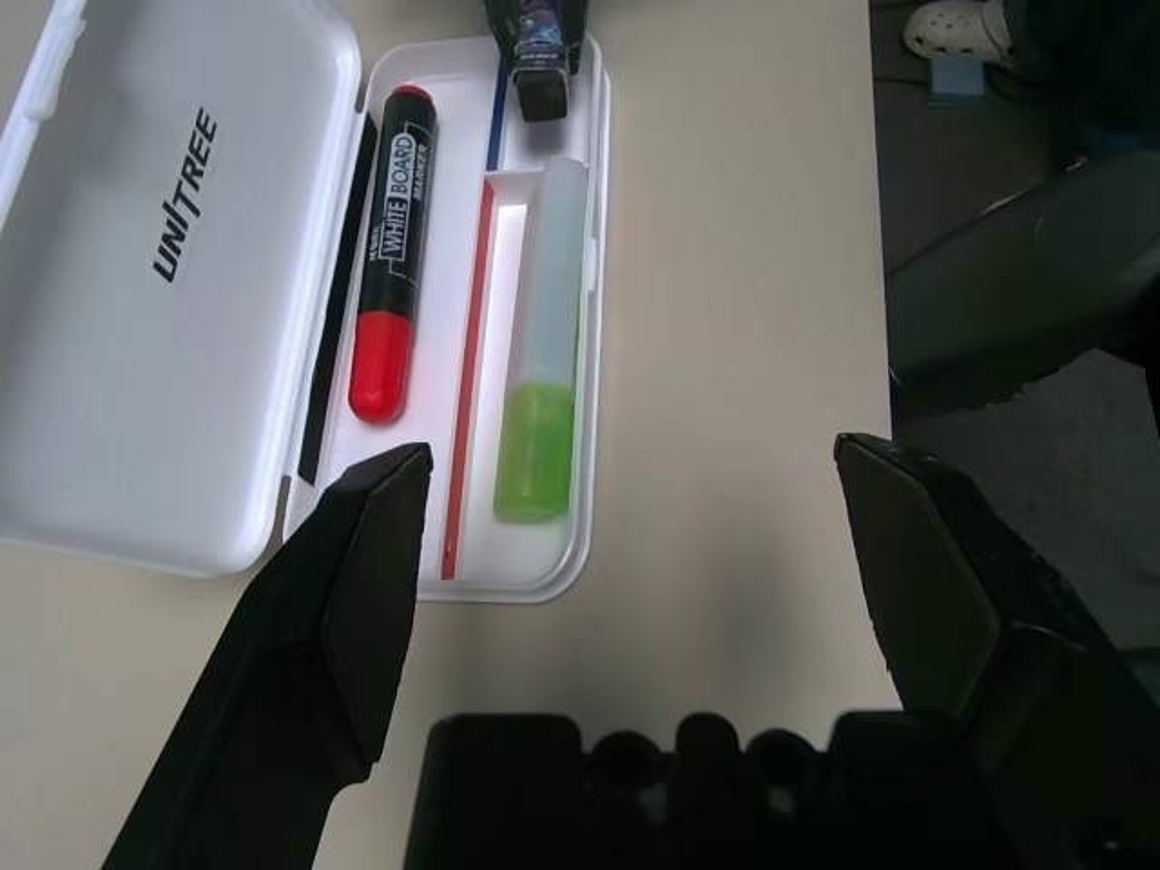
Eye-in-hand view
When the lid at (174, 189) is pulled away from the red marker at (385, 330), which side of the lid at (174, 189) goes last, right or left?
Right

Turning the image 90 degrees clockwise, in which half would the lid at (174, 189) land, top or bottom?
Top

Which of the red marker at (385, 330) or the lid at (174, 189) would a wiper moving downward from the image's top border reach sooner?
The lid

